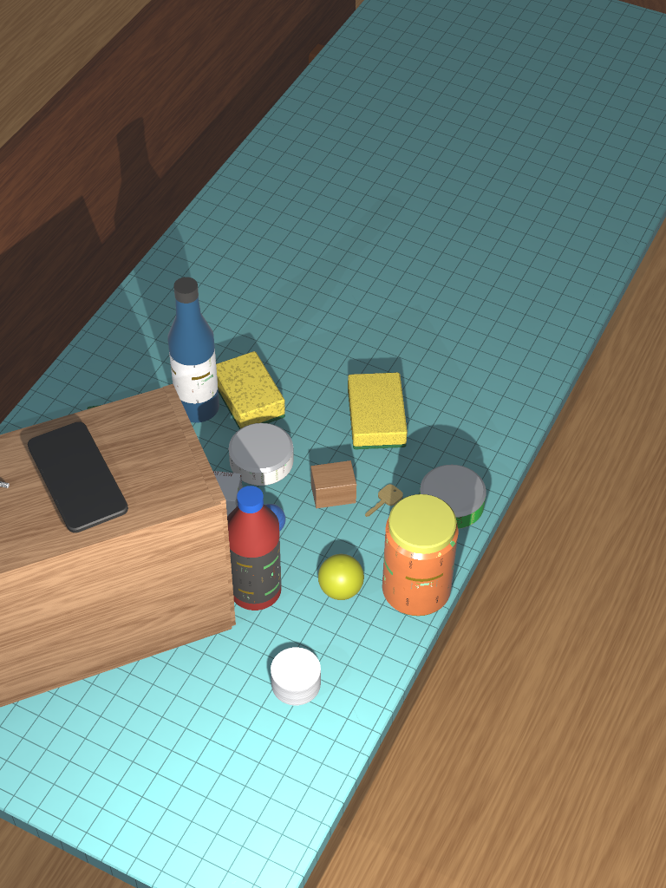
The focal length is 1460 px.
The key at 387,498 has a depth from the camera of 6 ft.
Looking at the bottle at 192,355 and the surface at 444,168, what sits nearer the lens is the bottle at 192,355.
Looking through the camera, the block at 333,484 is about 6 ft away.
From the lens, the can at 457,492 is about 6 ft away.
Between the surface at 652,828 and the surface at 433,501, the object deeper in the scene is the surface at 652,828.
As for the surface at 75,625 and the surface at 191,369, the farther away is the surface at 191,369.
In this image, the depth of the surface at 407,500 is roughly 6 ft.
